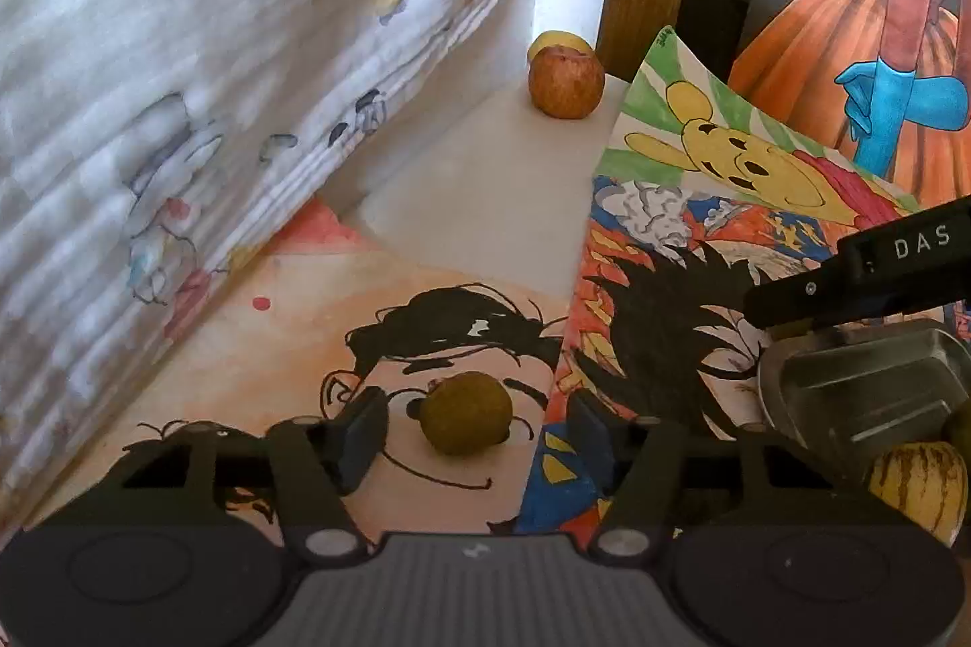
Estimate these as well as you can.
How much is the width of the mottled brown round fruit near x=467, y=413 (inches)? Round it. About 1in
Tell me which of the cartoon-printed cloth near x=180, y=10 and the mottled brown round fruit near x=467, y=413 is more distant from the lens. The mottled brown round fruit
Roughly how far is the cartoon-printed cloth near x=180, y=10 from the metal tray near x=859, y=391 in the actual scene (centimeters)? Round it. About 30cm
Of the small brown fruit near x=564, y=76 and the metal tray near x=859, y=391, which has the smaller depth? The metal tray
